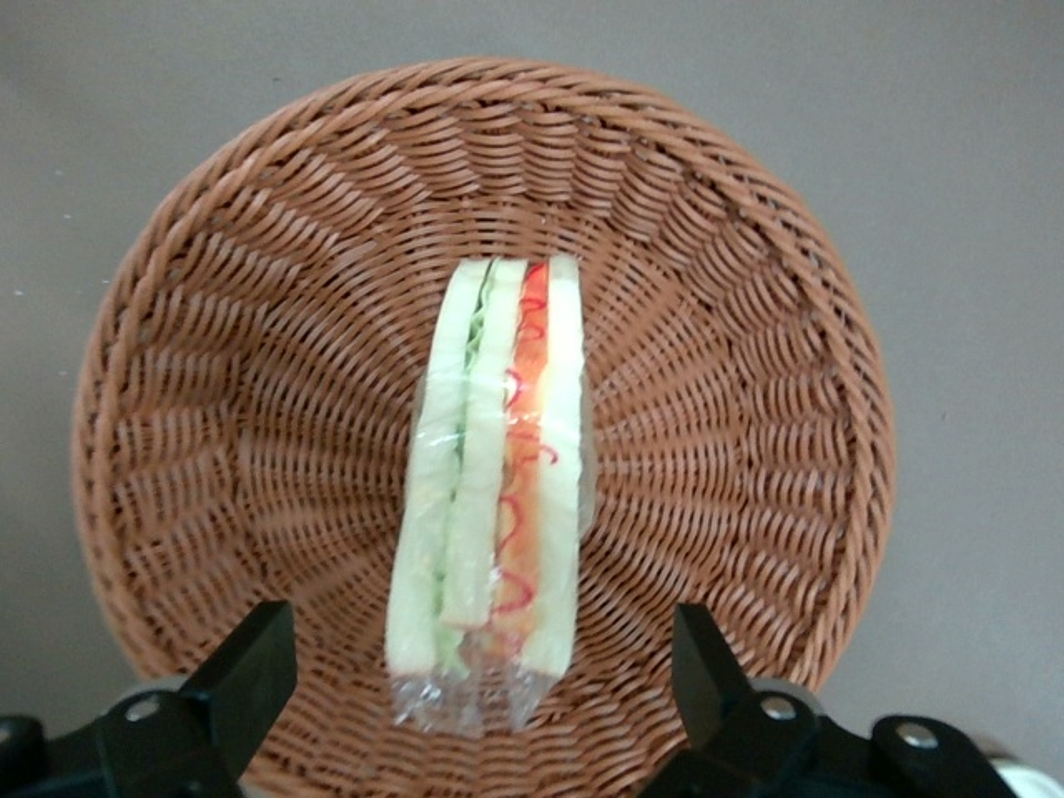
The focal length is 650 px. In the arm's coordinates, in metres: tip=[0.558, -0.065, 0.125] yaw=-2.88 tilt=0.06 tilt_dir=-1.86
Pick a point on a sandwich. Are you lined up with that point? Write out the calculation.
Sandwich: pixel (494, 482)
Where the gripper would land: (488, 614)
Offset right in the picture ≈ 0.001 m
Offset up in the picture ≈ 0.029 m
Picture right, in the arm's axes = (cos(yaw), sin(yaw)) = (cos(-2.88), sin(-2.88)) = (-0.966, -0.259)
Picture up, in the arm's axes = (-sin(yaw), cos(yaw)) = (0.259, -0.966)
Move = offset right * picture right + offset up * picture up = 0.001 * (-0.966, -0.259) + 0.029 * (0.259, -0.966) = (0.007, -0.028) m
New position = tip + move = (0.558, -0.065) + (0.007, -0.028) = (0.565, -0.093) m
Length of the move = sqrt(0.007^2 + (-0.028)^2) = 0.029 m
Lined up (within 0.02 m)? 0.029 >= 0.02, so no
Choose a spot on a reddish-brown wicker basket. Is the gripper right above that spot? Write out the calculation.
Reddish-brown wicker basket: pixel (218, 333)
Where the gripper would land: (488, 614)
Offset right in the picture ≈ -0.106 m
Offset up in the picture ≈ 0.072 m
Picture right, in the arm's axes = (cos(yaw), sin(yaw)) = (cos(-2.88), sin(-2.88)) = (-0.966, -0.259)
Picture up, in the arm's axes = (-sin(yaw), cos(yaw)) = (0.259, -0.966)
Move = offset right * picture right + offset up * picture up = -0.106 * (-0.966, -0.259) + 0.072 * (0.259, -0.966) = (0.121, -0.042) m
New position = tip + move = (0.558, -0.065) + (0.121, -0.042) = (0.679, -0.107) m
Length of the move = sqrt(0.121^2 + (-0.042)^2) = 0.128 m
Lined up (within 0.02 m)? 0.128 >= 0.02, so no
